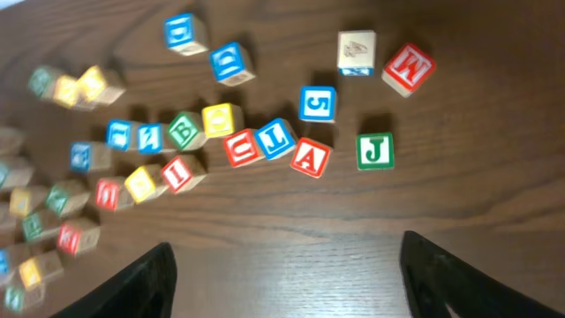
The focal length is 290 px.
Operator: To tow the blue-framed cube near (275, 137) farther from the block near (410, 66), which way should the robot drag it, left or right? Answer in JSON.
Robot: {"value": "left"}
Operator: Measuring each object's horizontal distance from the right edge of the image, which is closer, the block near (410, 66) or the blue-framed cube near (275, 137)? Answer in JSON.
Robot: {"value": "the block"}
